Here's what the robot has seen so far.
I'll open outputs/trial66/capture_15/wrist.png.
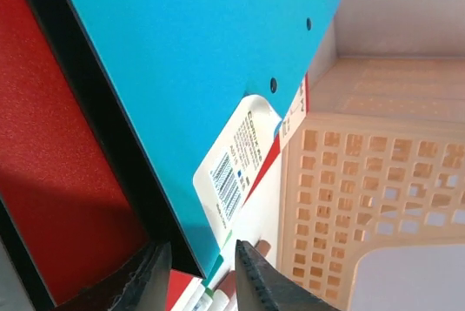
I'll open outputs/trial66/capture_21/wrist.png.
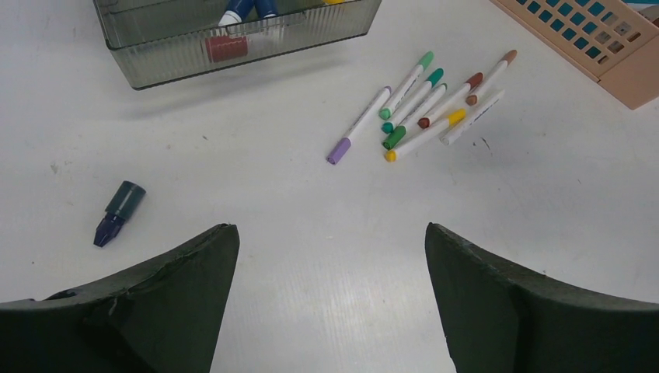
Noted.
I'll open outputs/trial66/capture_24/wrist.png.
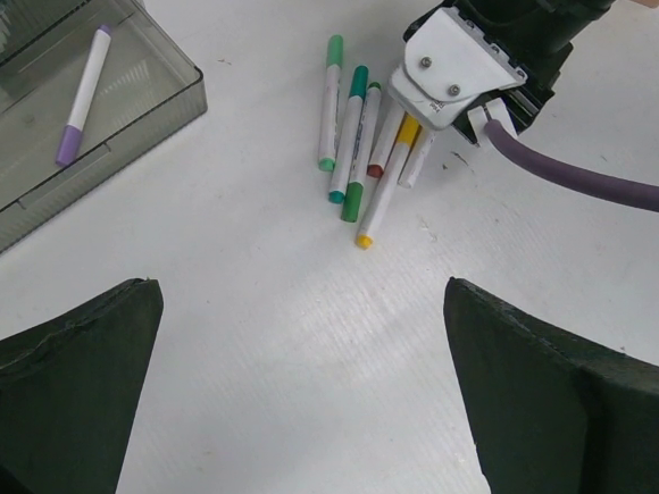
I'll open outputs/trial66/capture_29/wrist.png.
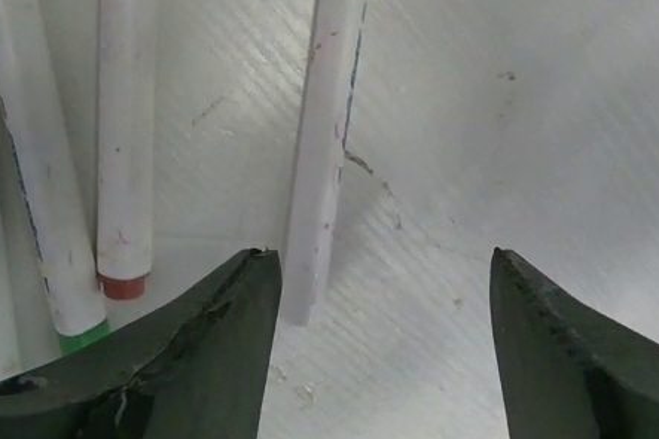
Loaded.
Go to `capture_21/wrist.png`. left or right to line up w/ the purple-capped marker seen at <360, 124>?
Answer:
My answer: right.
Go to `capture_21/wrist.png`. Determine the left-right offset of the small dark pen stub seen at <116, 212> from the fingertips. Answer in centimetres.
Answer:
Roughly 18.5 cm to the left for the small dark pen stub seen at <116, 212>.
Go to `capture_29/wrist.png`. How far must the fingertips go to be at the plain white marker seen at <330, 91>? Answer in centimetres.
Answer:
It measures 5.8 cm.
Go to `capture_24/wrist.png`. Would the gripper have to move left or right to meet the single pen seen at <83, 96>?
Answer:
Going by the photo, left.
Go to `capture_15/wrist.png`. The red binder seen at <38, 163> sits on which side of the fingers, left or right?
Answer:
Left!
